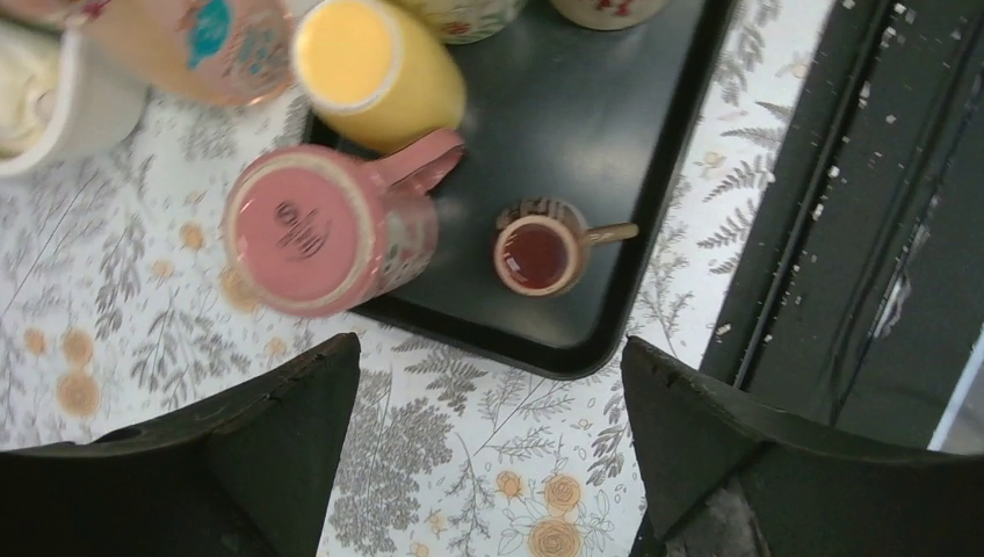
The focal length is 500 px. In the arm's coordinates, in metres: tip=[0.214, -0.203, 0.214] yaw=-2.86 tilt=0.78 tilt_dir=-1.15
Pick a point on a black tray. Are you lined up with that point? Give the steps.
Black tray: at (585, 95)
Where the gripper would land if lowered straight down: (528, 282)
Error right in the picture ~ 0.037 m
Error up in the picture ~ 0.125 m
Picture right, in the arm's axes = (cos(yaw), sin(yaw)) = (cos(-2.86), sin(-2.86)) = (-0.961, -0.278)
Picture up, in the arm's axes = (-sin(yaw), cos(yaw)) = (0.278, -0.961)
Move = error right * picture right + error up * picture up = 0.037 * (-0.961, -0.278) + 0.125 * (0.278, -0.961) = (-0.001, -0.130) m
Goal = tip + move = (0.214, -0.203) + (-0.001, -0.130) = (0.213, -0.333) m
Length of the move = sqrt((-0.001)**2 + (-0.130)**2) = 0.130 m
Lined up (within 0.02 m)? 0.130 >= 0.02, so no
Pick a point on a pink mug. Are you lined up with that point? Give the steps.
Pink mug: at (330, 221)
Where the gripper would land if lowered straight down: (528, 282)
Error right in the picture ~ -0.090 m
Error up in the picture ~ 0.039 m
Picture right, in the arm's axes = (cos(yaw), sin(yaw)) = (cos(-2.86), sin(-2.86)) = (-0.961, -0.278)
Picture up, in the arm's axes = (-sin(yaw), cos(yaw)) = (0.278, -0.961)
Move = error right * picture right + error up * picture up = -0.090 * (-0.961, -0.278) + 0.039 * (0.278, -0.961) = (0.097, -0.012) m
Goal = tip + move = (0.214, -0.203) + (0.097, -0.012) = (0.311, -0.215) m
Length of the move = sqrt(0.097**2 + (-0.012)**2) = 0.098 m
Lined up (within 0.02 m)? 0.098 >= 0.02, so no
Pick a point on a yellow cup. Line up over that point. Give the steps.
Yellow cup: at (381, 80)
Where the gripper would land if lowered straight down: (528, 282)
Error right in the picture ~ -0.065 m
Error up in the picture ~ 0.107 m
Picture right, in the arm's axes = (cos(yaw), sin(yaw)) = (cos(-2.86), sin(-2.86)) = (-0.961, -0.278)
Picture up, in the arm's axes = (-sin(yaw), cos(yaw)) = (0.278, -0.961)
Move = error right * picture right + error up * picture up = -0.065 * (-0.961, -0.278) + 0.107 * (0.278, -0.961) = (0.092, -0.085) m
Goal = tip + move = (0.214, -0.203) + (0.092, -0.085) = (0.306, -0.288) m
Length of the move = sqrt(0.092**2 + (-0.085)**2) = 0.125 m
Lined up already (within 0.02 m)? 0.125 >= 0.02, so no
